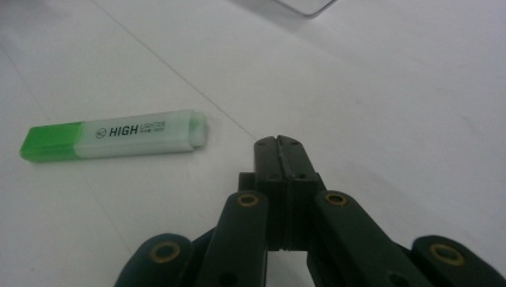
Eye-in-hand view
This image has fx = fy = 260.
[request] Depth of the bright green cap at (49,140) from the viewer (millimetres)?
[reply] 164 millimetres.
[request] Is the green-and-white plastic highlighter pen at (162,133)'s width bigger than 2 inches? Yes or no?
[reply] No.
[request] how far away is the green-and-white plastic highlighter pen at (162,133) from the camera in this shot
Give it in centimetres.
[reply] 15.2 centimetres.
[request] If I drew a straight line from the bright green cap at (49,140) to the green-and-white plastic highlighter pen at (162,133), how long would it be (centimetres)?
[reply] 7.8 centimetres.
